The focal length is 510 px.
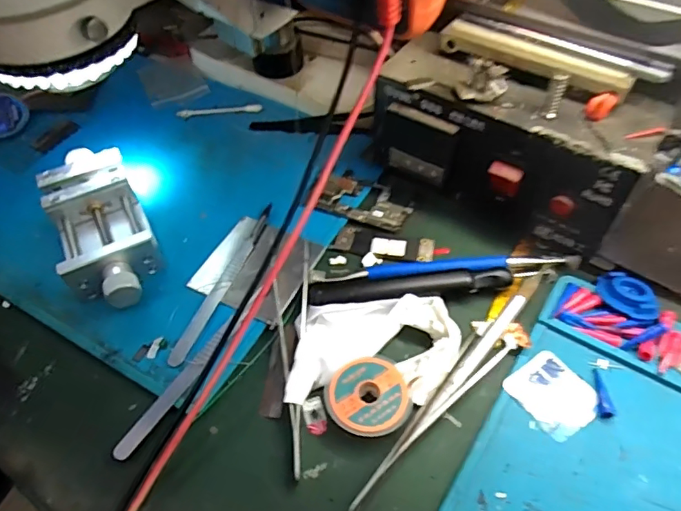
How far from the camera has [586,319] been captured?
0.30 metres

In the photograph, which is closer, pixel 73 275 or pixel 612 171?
pixel 612 171

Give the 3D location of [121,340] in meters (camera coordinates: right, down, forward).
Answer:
(-0.131, 0.051, 0.304)

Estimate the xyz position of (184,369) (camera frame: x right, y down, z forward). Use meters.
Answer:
(-0.089, 0.065, 0.291)

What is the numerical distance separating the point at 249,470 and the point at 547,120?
0.807 ft

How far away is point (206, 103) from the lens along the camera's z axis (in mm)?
435

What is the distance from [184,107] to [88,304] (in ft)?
0.62

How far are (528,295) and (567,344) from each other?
3.5cm

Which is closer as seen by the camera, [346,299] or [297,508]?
[297,508]

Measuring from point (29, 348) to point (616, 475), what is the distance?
1.081ft

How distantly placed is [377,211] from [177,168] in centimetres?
15.9

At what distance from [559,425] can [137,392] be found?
0.23 m

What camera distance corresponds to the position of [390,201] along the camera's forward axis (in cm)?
36.1

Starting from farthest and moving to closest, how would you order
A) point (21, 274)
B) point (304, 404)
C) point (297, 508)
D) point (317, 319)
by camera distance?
point (21, 274) → point (317, 319) → point (304, 404) → point (297, 508)

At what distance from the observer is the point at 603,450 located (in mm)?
255

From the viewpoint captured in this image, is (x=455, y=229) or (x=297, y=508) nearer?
(x=297, y=508)

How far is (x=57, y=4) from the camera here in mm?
238

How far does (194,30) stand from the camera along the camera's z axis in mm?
469

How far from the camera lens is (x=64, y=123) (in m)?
0.43

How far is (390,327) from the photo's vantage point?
0.30 m

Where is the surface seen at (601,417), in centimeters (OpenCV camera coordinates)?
(13.6, 8.4, 26.4)

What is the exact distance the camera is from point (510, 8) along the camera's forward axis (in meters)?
0.30

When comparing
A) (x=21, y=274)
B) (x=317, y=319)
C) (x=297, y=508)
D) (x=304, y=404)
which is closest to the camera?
(x=297, y=508)
